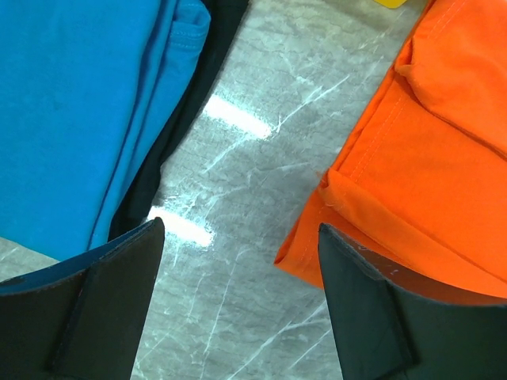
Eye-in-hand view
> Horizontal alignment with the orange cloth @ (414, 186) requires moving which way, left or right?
Right.
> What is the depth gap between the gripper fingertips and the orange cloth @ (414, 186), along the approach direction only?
About 7.6 cm.
